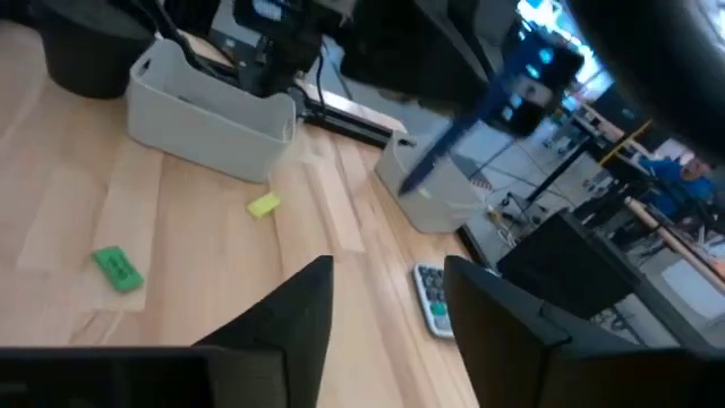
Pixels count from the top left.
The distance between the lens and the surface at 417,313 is 50.0 cm.
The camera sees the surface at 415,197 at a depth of 64.6 cm.
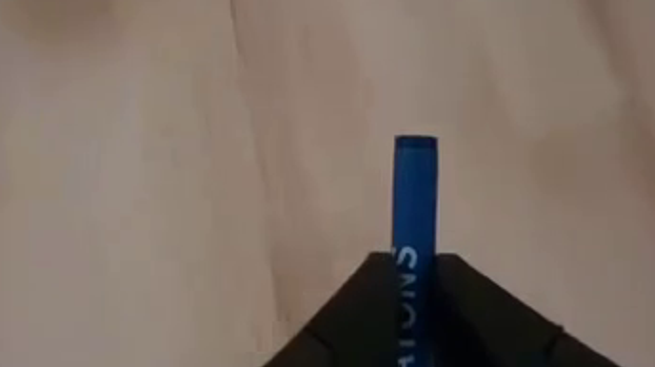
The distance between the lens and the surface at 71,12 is 26.1 cm.
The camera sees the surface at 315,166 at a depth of 22.1 cm.
